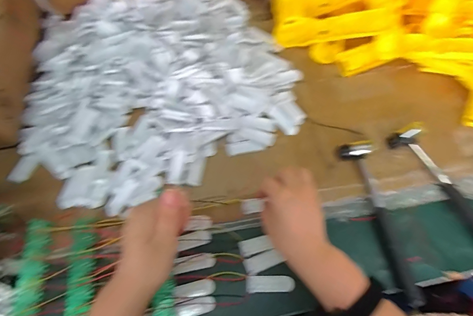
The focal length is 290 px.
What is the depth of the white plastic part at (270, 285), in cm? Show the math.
Edge pixels: (246, 284), (295, 283)
Real size ~ 6.6 cm
Size in pixels = sqrt((295 - 246)**2 + (284 - 283)**2) = 49 px
Distance from the camera = focal length * real size / size in pixels = 290 * 6.6 / 49 = 39.1 cm
